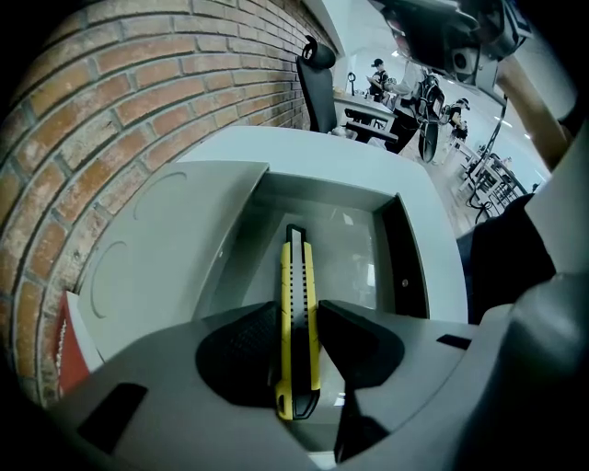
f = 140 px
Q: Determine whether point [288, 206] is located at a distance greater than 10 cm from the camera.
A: yes
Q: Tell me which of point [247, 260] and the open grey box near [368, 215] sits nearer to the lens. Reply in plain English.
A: Point [247, 260] is closer.
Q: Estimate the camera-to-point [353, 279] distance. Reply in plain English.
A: I'd say 12.3 cm.
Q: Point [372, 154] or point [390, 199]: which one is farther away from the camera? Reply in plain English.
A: I'd go with point [372, 154].
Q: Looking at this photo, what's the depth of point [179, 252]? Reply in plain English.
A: About 8.2 cm.
